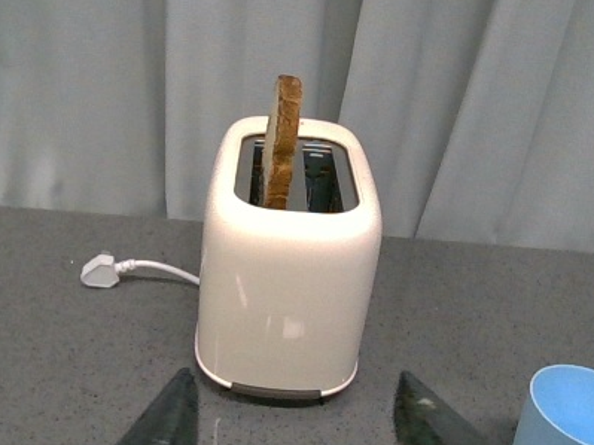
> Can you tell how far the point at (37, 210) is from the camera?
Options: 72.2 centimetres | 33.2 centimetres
72.2 centimetres
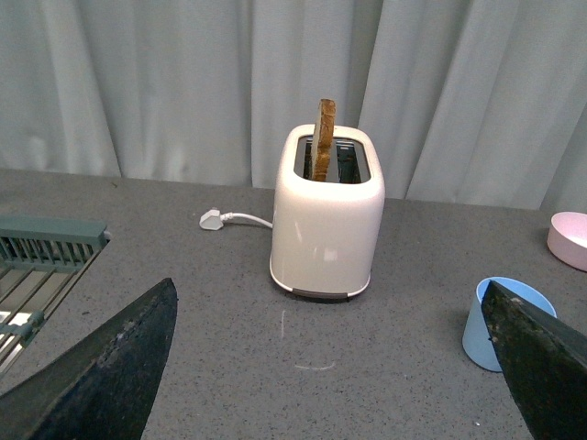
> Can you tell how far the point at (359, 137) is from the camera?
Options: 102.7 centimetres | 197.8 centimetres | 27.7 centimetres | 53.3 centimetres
53.3 centimetres
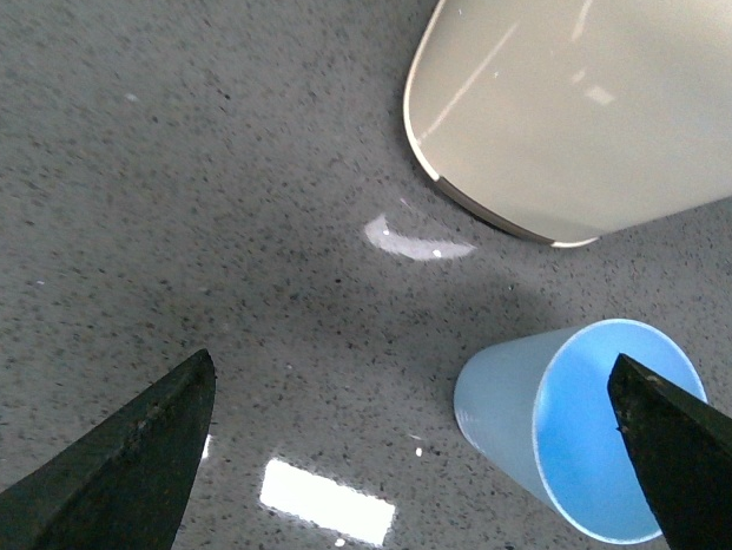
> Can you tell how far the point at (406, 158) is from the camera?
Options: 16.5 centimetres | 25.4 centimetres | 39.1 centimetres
25.4 centimetres
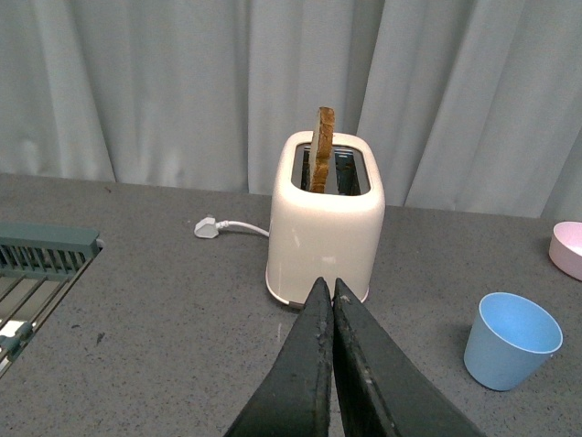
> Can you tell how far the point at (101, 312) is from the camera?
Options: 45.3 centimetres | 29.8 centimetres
45.3 centimetres
